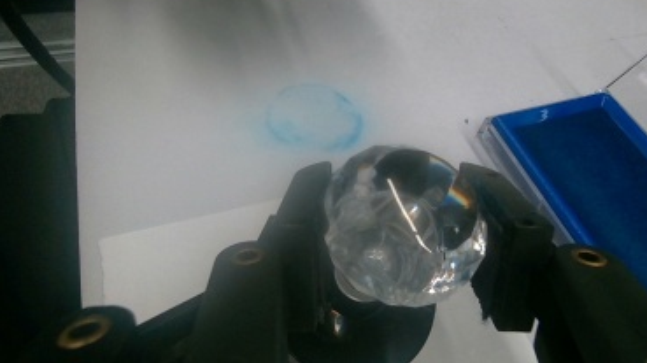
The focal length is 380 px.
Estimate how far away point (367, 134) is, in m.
0.20
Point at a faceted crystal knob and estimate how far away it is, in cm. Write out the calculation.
Pixel: (407, 225)
Endpoints: (328, 226), (484, 226)
Size in pixels = 484 - 328 = 156 px
Real size ≈ 3.4 cm
Depth = focal length * real size / size in pixels = 380 * 3.4 / 156 = 8.3 cm
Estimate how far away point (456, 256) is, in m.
0.08
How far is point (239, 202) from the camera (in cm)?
16.3
